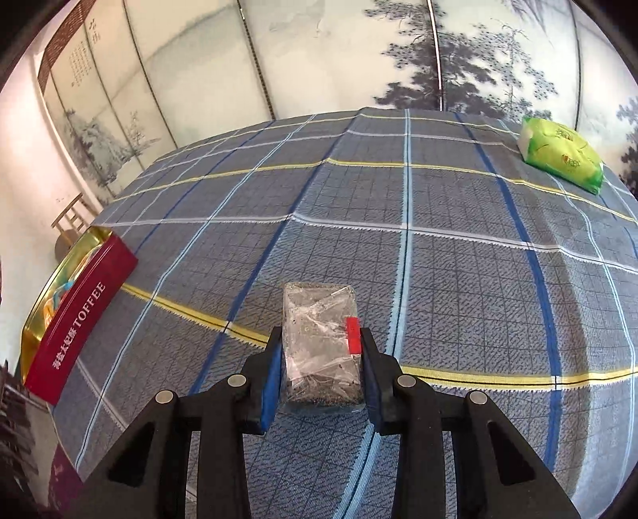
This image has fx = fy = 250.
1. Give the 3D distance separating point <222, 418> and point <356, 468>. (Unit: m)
0.073 metres
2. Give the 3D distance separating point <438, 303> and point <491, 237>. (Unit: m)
0.080 metres
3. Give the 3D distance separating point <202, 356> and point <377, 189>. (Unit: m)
0.206 metres
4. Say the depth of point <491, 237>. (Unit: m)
0.156 metres
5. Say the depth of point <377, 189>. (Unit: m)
0.223 metres
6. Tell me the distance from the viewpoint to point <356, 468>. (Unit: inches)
3.4 inches
